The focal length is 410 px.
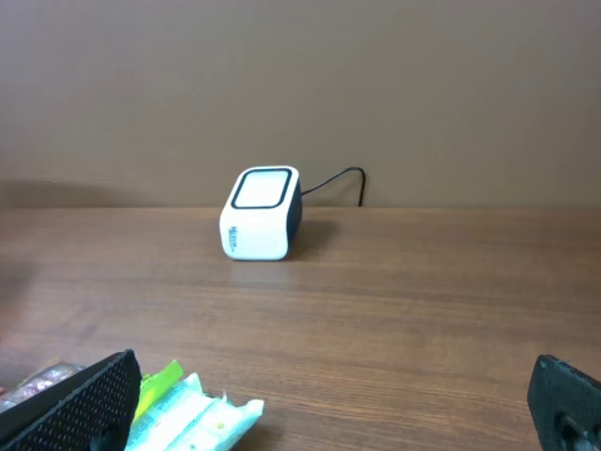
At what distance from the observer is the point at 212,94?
0.632 meters

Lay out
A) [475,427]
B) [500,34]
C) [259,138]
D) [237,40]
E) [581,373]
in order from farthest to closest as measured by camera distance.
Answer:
[259,138] → [237,40] → [500,34] → [475,427] → [581,373]

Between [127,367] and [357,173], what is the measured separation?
1.820ft

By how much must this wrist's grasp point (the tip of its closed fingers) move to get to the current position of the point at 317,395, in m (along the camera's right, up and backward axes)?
(0.006, -0.099, -0.225)

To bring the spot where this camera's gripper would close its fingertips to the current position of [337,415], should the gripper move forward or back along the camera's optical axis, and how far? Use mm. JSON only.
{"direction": "forward", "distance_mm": 205}

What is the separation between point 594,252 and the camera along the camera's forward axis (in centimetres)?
43.7

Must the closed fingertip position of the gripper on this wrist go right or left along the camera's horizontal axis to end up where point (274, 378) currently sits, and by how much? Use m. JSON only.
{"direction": "left", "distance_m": 0.029}

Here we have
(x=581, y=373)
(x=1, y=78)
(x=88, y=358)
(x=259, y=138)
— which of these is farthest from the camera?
(x=1, y=78)

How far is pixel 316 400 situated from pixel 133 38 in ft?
1.914

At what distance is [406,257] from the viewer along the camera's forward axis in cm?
48.6

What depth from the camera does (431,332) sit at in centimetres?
36.3

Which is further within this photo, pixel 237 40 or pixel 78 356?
pixel 237 40

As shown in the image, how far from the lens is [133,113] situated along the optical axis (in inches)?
27.11

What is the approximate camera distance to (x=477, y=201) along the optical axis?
585mm

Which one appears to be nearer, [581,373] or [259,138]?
[581,373]

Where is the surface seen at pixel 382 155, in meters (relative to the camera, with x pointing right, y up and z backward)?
(0.123, 0.103, -0.597)

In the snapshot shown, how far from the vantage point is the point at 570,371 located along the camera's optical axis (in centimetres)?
7.7

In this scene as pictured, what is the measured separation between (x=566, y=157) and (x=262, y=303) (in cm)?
44.5

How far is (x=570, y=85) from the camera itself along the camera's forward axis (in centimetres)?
48.1

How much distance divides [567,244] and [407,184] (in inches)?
9.11

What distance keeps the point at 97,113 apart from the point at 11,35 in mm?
170

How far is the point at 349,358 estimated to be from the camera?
0.350 meters

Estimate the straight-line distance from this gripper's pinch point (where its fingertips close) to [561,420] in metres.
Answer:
0.048

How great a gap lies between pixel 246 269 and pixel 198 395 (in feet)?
0.734

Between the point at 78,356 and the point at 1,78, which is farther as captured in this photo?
the point at 1,78

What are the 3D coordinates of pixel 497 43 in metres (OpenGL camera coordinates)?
(0.246, 0.228, -0.485)

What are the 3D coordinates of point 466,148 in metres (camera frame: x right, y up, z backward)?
(0.234, 0.109, -0.554)
